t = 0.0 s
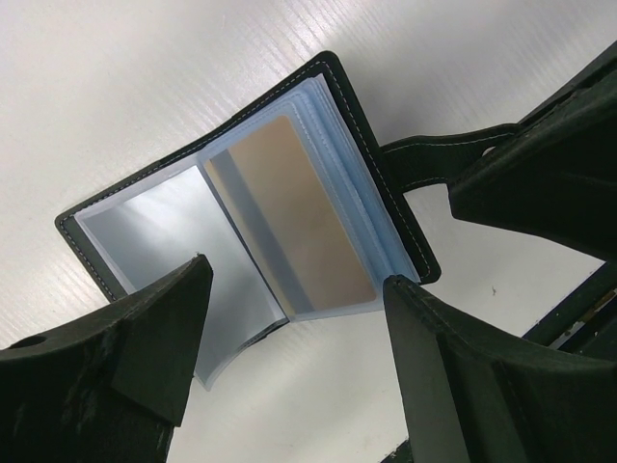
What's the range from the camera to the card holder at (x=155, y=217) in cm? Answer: 18.6 centimeters.
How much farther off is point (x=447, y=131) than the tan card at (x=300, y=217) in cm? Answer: 3.2 centimeters.
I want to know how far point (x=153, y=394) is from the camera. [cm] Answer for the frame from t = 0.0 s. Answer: 10.0 centimeters.
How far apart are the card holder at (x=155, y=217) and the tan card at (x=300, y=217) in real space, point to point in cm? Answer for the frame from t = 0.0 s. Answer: 7.5 centimeters.
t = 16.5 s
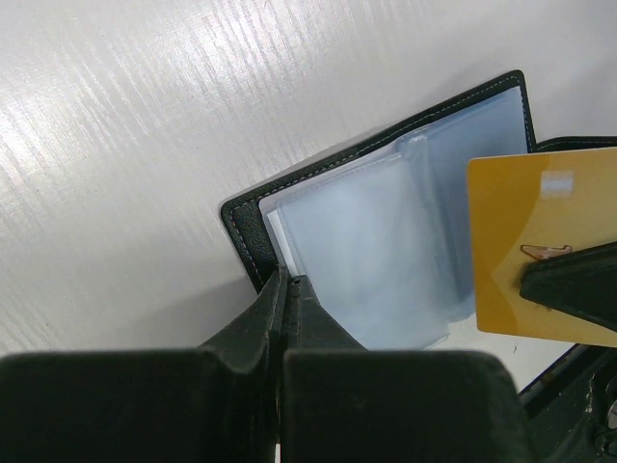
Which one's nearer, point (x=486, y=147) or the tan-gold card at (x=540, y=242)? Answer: The tan-gold card at (x=540, y=242).
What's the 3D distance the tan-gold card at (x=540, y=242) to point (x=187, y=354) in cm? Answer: 13.2 centimeters.
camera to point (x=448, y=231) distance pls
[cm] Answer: 16.9 centimeters.
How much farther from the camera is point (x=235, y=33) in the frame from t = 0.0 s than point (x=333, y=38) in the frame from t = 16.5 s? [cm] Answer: 3.5 centimeters.
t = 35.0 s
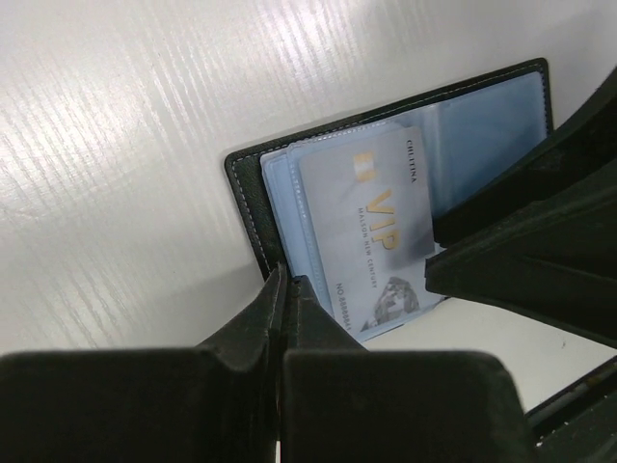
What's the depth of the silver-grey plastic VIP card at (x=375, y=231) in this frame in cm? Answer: 16.5 centimeters.
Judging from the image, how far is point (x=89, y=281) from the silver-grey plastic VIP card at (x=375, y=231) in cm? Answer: 11.7 centimeters.
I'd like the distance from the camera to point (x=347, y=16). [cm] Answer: 14.8 centimeters.
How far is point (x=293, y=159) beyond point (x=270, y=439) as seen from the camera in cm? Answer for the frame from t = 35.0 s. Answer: 7.4 centimeters.
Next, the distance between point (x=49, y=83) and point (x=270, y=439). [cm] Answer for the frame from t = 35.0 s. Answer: 13.1 centimeters.
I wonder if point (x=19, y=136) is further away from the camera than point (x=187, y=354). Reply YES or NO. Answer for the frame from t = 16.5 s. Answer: YES.
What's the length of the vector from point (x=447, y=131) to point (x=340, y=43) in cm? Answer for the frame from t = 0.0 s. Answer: 7.0 centimeters.
